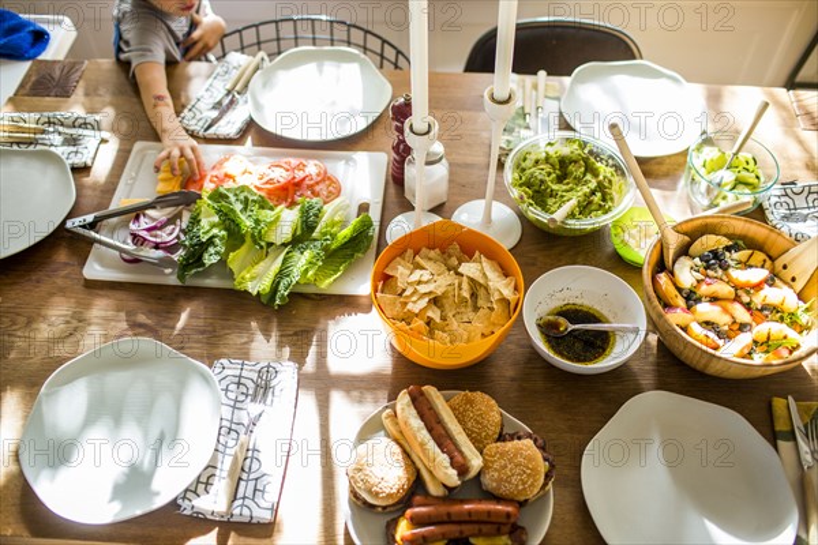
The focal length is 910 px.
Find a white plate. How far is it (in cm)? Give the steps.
Position in the image: (218, 275)
Opposite edges: (101, 232), (382, 199)
Apparent size = √((382 − 101)² + (232 − 199)²) = 283 px
Physical size ≈ 46.2 cm
Depth = focal length × physical size / apparent size = 910 × 46.2 / 283 = 148.6 cm
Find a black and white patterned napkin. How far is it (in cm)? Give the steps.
Position in the image: (261, 443)
Opposite edges: (229, 519), (267, 363)
Apparent size = √((267 − 229)² + (519 − 363)²) = 161 px
Physical size ≈ 21.3 cm
Depth = focal length × physical size / apparent size = 910 × 21.3 / 161 = 120.4 cm
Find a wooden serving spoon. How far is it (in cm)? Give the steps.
Position in the image: (664, 228)
Opposite edges: (611, 123), (678, 256)
Apparent size = √((678 − 611)² + (256 − 123)²) = 149 px
Physical size ≈ 20.8 cm
Depth = focal length × physical size / apparent size = 910 × 20.8 / 149 = 127.0 cm
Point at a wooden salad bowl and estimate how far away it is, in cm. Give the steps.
Position in the image: (698, 350)
Opposite edges: (710, 215), (738, 378)
Apparent size = √((738 − 710)² + (378 − 215)²) = 165 px
Physical size ≈ 22.0 cm
Depth = focal length × physical size / apparent size = 910 × 22.0 / 165 = 121.3 cm
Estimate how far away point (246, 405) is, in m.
1.233
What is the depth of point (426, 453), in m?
1.119
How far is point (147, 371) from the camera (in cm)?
125.7
